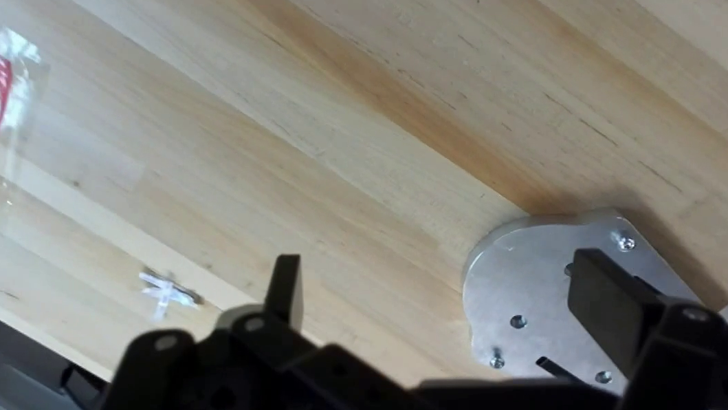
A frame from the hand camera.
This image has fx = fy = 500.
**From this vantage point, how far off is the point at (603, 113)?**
402 millimeters

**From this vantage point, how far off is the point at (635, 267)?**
430 millimeters

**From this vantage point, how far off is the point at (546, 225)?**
428 millimeters

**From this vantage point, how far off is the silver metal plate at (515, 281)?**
449 millimeters

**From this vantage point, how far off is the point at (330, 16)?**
401 millimeters

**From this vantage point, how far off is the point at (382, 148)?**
436 millimeters

